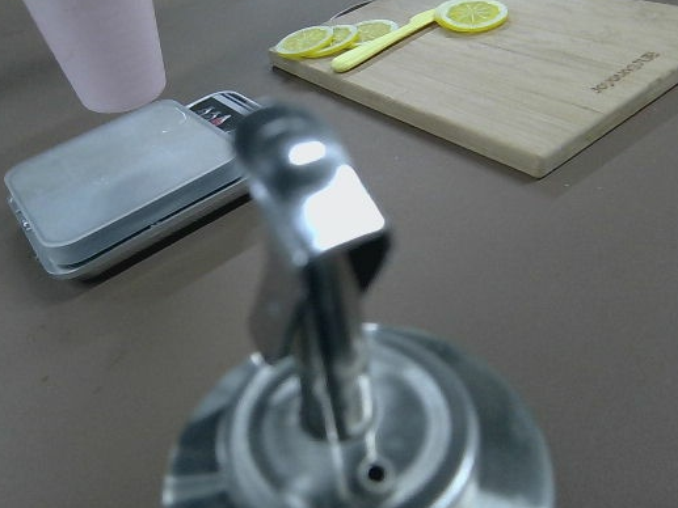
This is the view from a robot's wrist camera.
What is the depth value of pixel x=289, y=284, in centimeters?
10.8 cm

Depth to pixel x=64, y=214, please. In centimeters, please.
38.9 cm

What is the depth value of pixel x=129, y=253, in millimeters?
391 mm

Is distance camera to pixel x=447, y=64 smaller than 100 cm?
Yes

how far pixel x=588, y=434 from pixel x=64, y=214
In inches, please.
12.9 in

